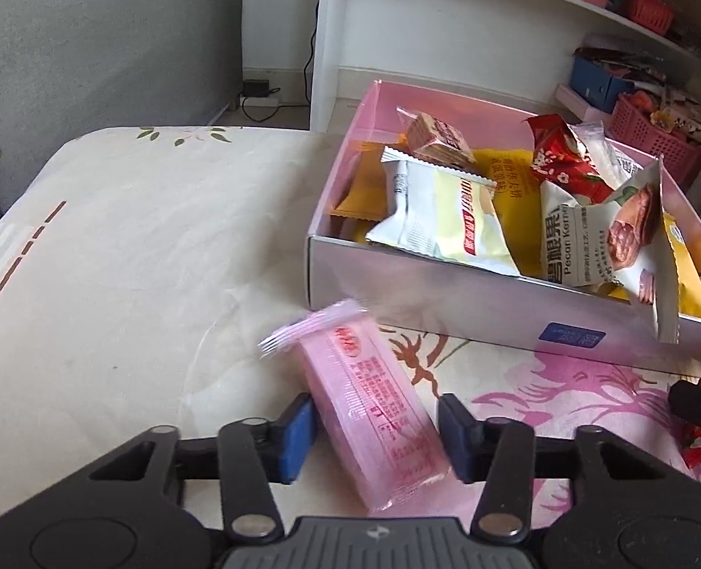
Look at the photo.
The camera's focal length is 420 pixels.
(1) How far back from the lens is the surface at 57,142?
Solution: 38.2 centimeters
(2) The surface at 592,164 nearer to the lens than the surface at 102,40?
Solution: yes
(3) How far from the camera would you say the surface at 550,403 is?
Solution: 17.3 centimeters
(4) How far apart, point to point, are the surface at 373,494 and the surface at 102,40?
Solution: 57.6 centimeters
